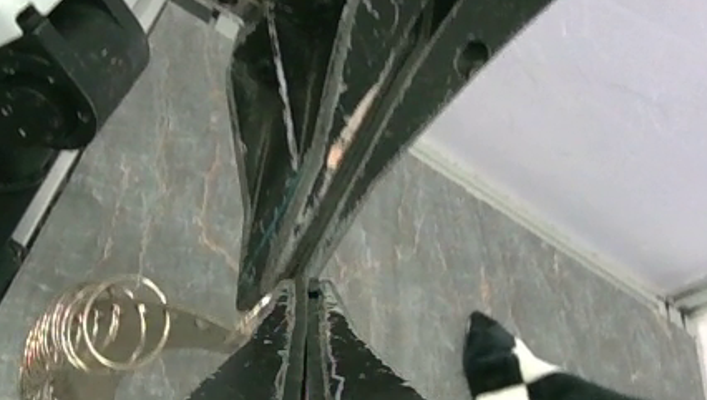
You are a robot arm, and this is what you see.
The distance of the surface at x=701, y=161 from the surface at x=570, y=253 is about 6.4 inches.
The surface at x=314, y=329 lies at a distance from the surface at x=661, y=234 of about 32.5 inches.
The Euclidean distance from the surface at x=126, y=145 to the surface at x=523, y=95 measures 16.1 inches.
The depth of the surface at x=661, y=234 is 33.7 inches.
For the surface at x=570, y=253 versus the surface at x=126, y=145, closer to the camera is the surface at x=126, y=145.
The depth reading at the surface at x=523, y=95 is 29.0 inches.
